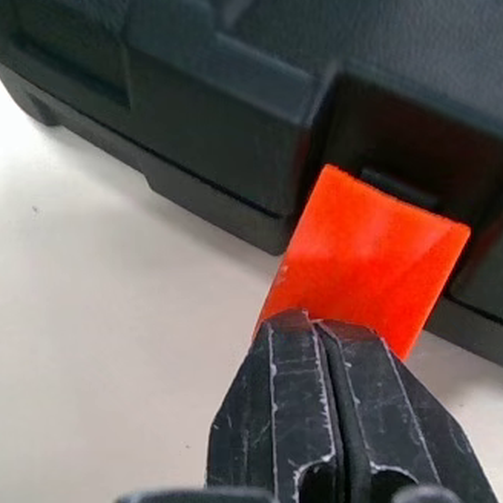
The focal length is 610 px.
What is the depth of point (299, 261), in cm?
10.2
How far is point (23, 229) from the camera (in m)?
0.157
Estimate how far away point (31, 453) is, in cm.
13.6
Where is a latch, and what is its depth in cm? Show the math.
Position in the image: (379, 258)
Edges: (289, 244), (433, 309)
Apparent span = √((433 − 289)² + (309 − 244)²) = 158 px
Physical span ≈ 2.6 cm
Distance from the camera = focal length × physical span / apparent span = 610 × 2.6 / 158 = 10.0 cm
